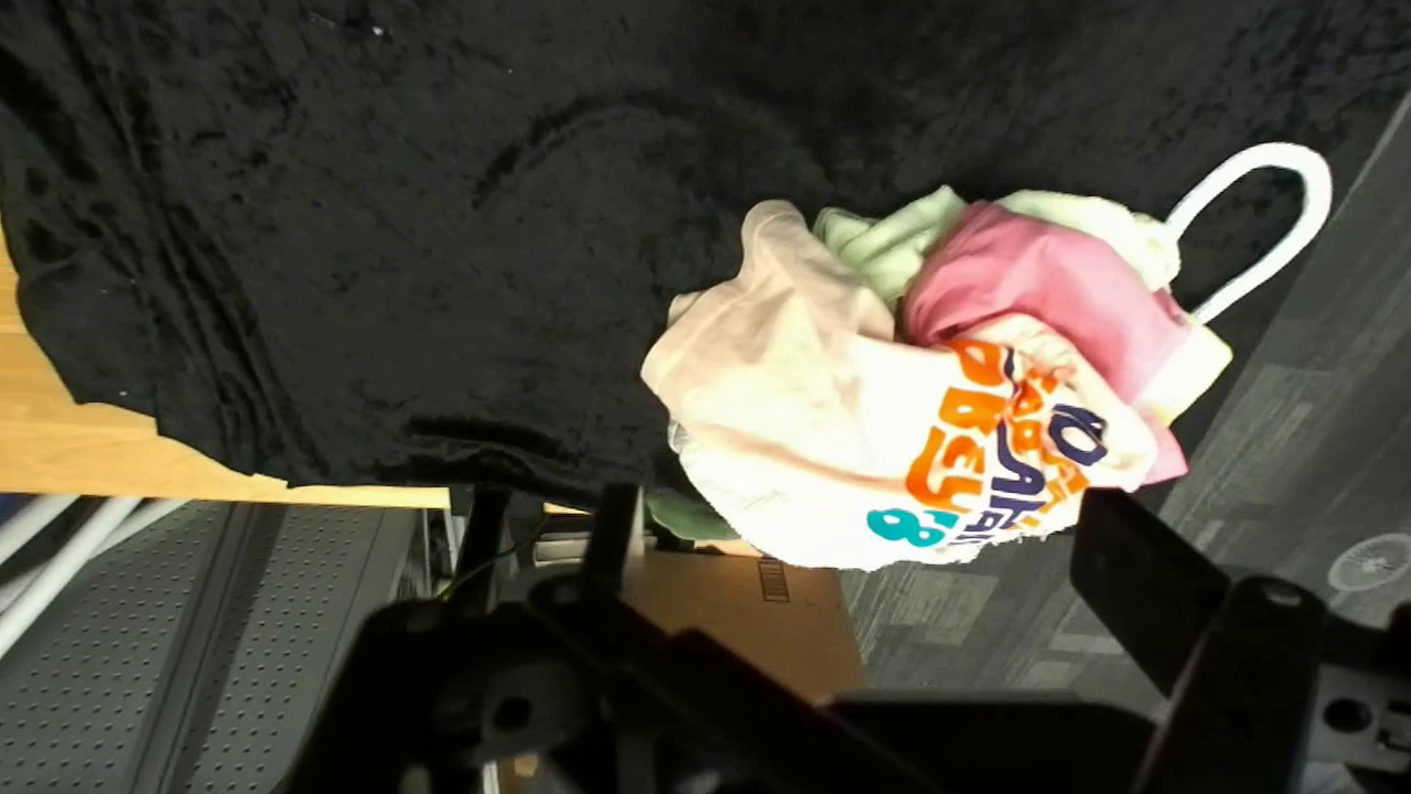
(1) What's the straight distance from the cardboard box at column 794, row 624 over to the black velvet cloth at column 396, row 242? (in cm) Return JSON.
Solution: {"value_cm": 78.6}
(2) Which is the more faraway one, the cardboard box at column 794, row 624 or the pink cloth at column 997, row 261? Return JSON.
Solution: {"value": "cardboard box"}
